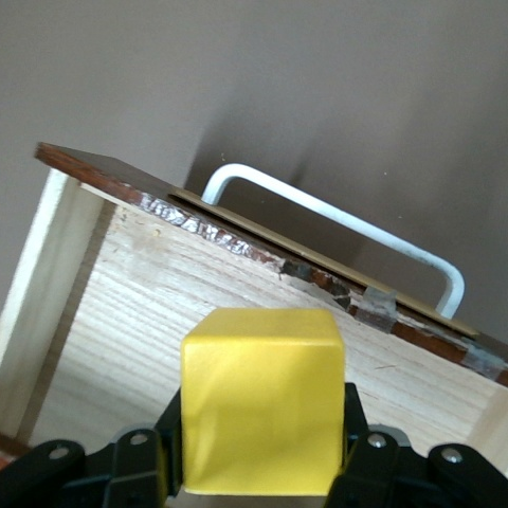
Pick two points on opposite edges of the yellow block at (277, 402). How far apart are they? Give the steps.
Physical size ≈ 5.0 cm
Endpoints: (181, 402), (344, 402)
Size in the image = 344 - 181 = 163 px
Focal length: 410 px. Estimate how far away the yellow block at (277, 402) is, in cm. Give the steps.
Distance = focal length · physical size / size in the image = 410 · 5.0 / 163 = 12.6 cm
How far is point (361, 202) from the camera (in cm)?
38.6
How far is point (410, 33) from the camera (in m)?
0.350
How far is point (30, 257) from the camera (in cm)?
24.2
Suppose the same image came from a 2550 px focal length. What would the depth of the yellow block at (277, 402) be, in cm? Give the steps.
Distance = focal length · physical size / size in the image = 2550 · 5.0 / 163 = 78.2 cm
